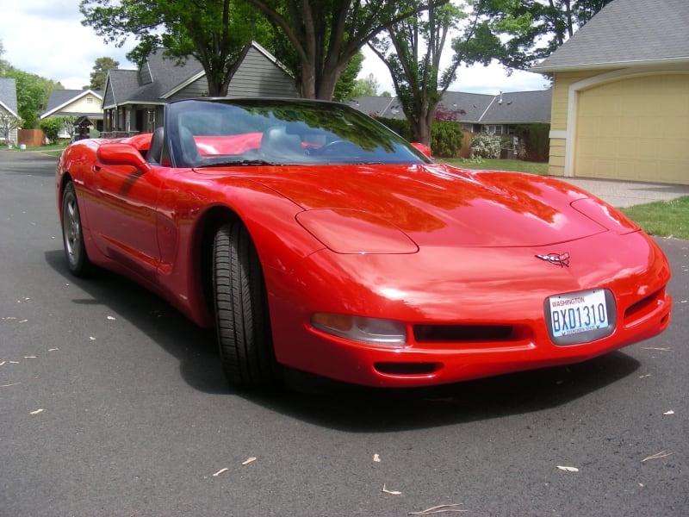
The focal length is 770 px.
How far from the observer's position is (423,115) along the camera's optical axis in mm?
29125

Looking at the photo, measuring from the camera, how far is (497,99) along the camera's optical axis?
59.2 m

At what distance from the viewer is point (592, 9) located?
36.6 metres

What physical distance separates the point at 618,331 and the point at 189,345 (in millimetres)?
2096

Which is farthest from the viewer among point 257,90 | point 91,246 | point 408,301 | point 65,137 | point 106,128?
point 65,137

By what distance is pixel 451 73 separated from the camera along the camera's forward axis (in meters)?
29.1

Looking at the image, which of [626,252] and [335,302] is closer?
[335,302]

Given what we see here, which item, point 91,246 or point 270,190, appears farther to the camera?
point 91,246

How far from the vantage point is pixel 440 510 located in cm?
220

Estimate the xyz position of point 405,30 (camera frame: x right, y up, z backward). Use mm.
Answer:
(2184, 8194, -27625)

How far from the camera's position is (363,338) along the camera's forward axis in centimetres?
264

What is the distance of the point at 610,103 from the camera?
1789cm

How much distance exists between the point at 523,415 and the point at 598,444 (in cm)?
33

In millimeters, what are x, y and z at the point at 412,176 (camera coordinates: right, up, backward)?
(329, 401, -3740)

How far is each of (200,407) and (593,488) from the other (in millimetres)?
1506

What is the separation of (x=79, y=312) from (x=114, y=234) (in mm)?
560

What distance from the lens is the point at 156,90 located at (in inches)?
1601

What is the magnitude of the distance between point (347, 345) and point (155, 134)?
2.24m

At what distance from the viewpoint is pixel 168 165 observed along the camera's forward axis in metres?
3.96

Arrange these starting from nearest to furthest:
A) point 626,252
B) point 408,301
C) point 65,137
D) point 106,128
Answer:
point 408,301, point 626,252, point 106,128, point 65,137

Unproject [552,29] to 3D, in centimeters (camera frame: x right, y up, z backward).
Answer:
(1016, 1116, -3750)

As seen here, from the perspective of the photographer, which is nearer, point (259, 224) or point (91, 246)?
point (259, 224)

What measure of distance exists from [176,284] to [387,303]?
4.50 ft
